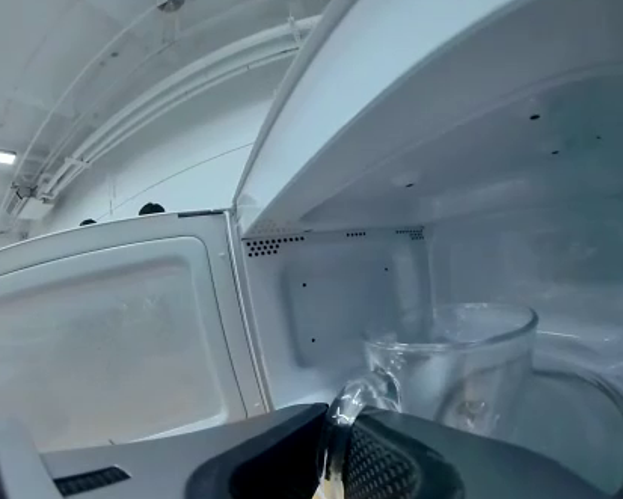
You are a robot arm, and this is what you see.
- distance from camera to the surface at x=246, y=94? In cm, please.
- 209.7 cm.
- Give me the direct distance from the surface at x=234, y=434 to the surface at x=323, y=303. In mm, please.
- 206 mm.
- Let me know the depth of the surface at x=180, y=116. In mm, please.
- 2273 mm.
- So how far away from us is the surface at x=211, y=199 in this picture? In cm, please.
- 211.7 cm.
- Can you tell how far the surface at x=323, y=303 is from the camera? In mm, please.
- 265 mm.
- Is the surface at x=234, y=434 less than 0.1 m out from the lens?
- Yes.
